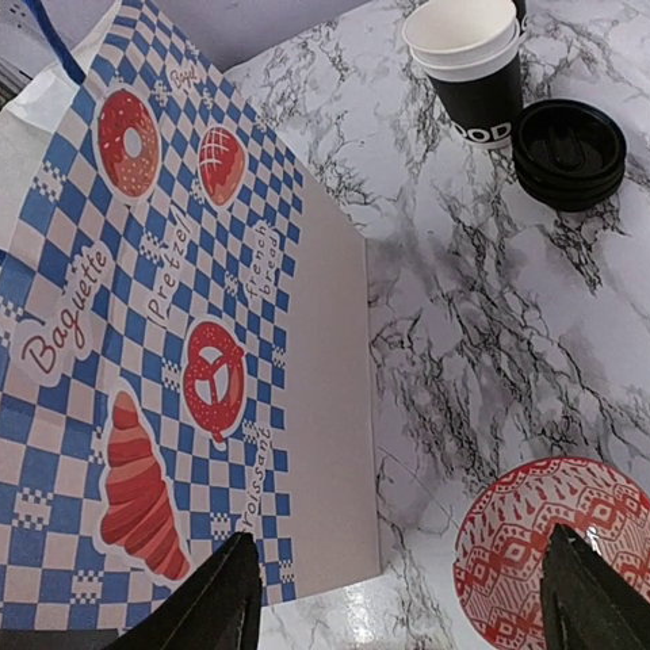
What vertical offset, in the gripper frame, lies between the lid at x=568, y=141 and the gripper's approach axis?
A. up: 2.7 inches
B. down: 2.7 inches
A
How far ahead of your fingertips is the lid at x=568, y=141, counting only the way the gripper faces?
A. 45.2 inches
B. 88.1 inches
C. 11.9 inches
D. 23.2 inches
C
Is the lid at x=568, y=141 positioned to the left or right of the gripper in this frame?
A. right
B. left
A
